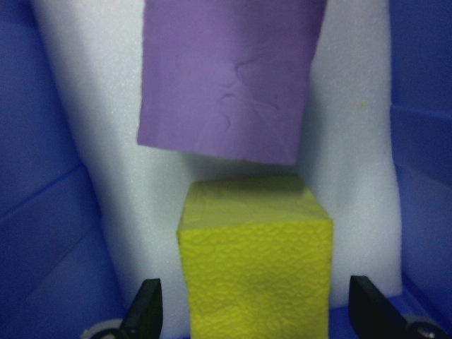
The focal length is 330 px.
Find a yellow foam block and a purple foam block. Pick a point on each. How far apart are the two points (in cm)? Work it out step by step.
Yellow foam block: at (256, 268), depth: about 14.0 cm
Purple foam block: at (229, 78), depth: about 11.6 cm
Gap across the image: about 7.6 cm
Depth gap = 14.0 - 11.6 = 2.4 cm
Straight-line distance = sqrt(gap across the image^2 + depth gap^2) = sqrt(7.6^2 + 2.4^2) = 8.0 cm
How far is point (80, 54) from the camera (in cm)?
17.5
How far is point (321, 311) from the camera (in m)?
0.146
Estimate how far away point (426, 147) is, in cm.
15.3
